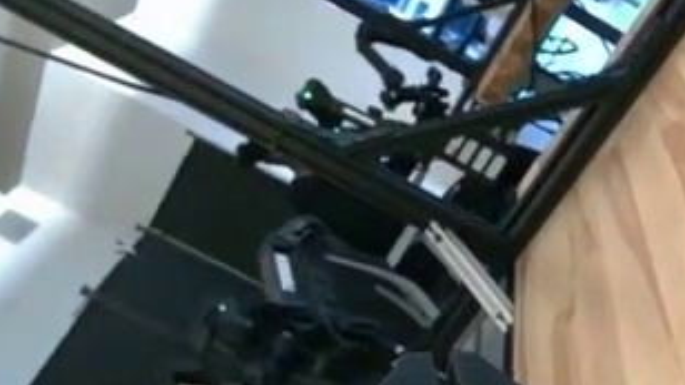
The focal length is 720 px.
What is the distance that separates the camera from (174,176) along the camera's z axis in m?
3.712

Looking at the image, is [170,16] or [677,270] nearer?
[677,270]

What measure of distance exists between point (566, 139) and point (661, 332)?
0.389 m

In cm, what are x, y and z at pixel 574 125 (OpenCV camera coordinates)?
(25.6, -7.3, 79.4)

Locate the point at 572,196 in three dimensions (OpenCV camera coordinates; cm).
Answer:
(24.5, 0.5, 76.2)

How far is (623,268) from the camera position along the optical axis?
548mm

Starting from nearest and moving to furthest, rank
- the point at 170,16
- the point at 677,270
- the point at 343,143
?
1. the point at 677,270
2. the point at 343,143
3. the point at 170,16

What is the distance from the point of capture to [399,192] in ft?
2.788

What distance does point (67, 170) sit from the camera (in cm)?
395.2

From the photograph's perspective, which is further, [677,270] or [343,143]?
[343,143]

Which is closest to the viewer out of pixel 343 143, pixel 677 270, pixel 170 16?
pixel 677 270

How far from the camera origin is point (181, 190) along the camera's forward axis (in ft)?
11.395

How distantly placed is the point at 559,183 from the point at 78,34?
543 mm

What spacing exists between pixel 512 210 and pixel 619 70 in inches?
8.22

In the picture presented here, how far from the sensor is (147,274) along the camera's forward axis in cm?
337.0

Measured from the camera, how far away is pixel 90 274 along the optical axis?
378.1 centimetres

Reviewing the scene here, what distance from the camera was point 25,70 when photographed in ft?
12.859

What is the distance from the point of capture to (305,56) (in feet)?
11.663

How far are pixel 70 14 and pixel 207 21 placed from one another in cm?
295.5

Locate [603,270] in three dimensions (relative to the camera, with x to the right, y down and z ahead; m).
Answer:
(0.216, 0.064, 0.583)

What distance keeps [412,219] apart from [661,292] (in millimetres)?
409

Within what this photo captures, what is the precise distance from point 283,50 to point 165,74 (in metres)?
2.832
